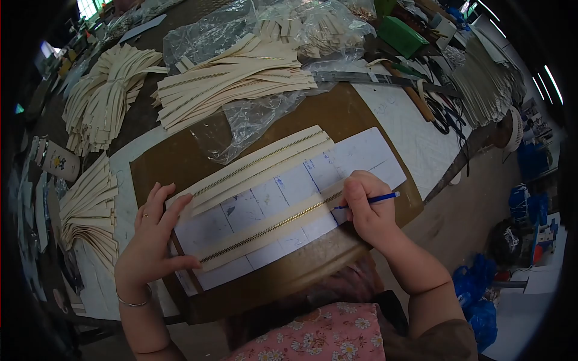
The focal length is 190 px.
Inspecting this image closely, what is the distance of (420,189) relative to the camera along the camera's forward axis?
299 millimetres

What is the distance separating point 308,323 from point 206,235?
7.66 inches

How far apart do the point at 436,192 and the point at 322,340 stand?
0.358 metres

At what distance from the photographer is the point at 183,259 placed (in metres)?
0.207

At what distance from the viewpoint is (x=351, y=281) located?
1.149 feet

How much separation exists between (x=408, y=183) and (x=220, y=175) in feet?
1.052

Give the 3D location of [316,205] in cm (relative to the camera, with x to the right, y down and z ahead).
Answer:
(3.7, 3.1, 26.3)

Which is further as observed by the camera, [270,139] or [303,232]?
[270,139]

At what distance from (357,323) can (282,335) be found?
102 millimetres

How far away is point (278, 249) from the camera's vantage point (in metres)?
0.245

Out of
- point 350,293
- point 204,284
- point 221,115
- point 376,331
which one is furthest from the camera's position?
point 350,293

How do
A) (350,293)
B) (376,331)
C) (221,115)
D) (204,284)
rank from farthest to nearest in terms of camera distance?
1. (350,293)
2. (221,115)
3. (204,284)
4. (376,331)

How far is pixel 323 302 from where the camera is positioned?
279 mm

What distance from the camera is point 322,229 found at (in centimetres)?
25.6

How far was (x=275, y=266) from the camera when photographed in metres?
0.239

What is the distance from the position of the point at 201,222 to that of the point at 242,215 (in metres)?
0.063

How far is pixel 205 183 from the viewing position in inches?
9.90

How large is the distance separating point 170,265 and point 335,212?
246 millimetres

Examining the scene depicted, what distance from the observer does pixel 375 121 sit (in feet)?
1.046

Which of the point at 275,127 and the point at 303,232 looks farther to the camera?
the point at 275,127

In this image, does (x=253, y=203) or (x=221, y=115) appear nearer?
(x=253, y=203)

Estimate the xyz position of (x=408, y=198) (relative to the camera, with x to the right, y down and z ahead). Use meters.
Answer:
(0.209, 0.027, 0.283)

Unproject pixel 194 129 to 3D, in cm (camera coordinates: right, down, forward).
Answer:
(-16.6, -9.4, 27.6)
